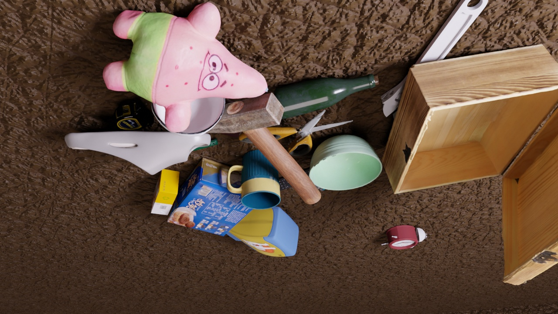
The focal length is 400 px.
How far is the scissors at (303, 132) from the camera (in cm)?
76.6
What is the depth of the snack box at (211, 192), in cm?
95.5
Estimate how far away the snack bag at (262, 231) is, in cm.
112.9
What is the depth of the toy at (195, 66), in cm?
58.6
